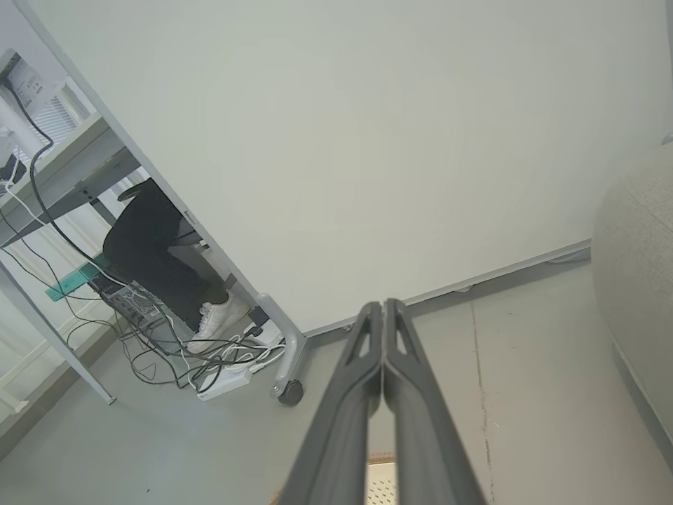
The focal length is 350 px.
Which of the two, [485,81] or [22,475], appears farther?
[22,475]

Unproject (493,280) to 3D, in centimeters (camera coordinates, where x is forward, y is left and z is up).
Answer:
(85.5, -41.0, -7.2)

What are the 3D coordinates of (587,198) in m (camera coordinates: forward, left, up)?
(0.642, -0.504, 0.112)

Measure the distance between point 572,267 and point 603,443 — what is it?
1.420 ft

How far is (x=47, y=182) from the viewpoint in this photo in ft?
3.346

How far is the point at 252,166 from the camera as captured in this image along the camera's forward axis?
76.0 cm

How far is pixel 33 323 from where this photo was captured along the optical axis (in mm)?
1412

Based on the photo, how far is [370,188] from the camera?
728mm

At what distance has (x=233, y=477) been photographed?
78.6 cm

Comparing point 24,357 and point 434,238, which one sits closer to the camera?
point 434,238

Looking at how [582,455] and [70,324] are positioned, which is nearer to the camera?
[582,455]

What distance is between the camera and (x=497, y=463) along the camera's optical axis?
0.490m

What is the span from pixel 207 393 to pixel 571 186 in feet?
3.857

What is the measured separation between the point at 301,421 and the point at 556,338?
603 mm

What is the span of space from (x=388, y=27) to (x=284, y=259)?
52.6 centimetres

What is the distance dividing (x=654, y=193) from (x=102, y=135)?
1.068m

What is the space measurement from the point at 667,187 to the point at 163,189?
2.931 feet

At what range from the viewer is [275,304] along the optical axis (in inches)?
37.45

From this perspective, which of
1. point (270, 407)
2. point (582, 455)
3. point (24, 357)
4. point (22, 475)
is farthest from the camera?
point (24, 357)

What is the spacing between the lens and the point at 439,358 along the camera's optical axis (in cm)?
73.7

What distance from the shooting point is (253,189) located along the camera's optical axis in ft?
2.577

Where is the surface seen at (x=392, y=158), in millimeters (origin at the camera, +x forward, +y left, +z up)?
(687, -113, 185)

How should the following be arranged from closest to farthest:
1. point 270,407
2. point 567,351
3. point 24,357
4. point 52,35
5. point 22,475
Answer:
point 567,351 → point 52,35 → point 270,407 → point 22,475 → point 24,357
